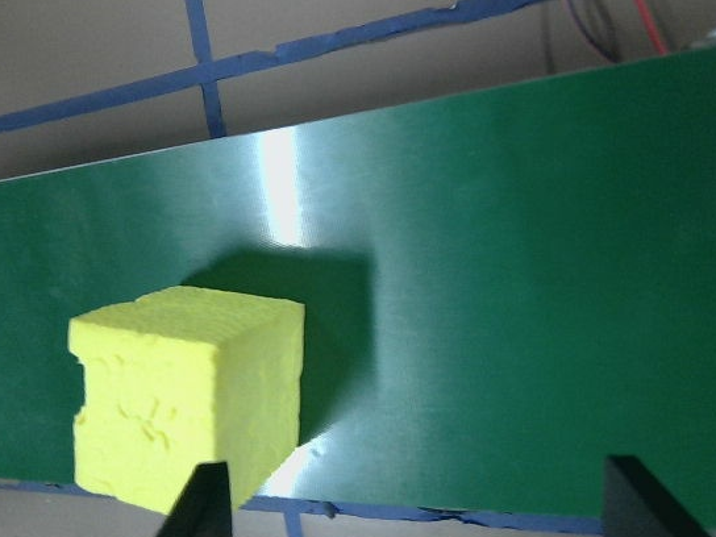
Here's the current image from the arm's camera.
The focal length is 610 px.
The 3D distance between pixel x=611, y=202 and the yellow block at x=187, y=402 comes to 14.7 cm.
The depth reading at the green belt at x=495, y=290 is 20.9 cm.
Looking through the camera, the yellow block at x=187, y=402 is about 19.4 cm away.
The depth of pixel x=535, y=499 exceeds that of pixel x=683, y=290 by 3.0 cm.
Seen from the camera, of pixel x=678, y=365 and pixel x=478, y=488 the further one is pixel x=478, y=488.
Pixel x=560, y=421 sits 20.9 cm from the camera.
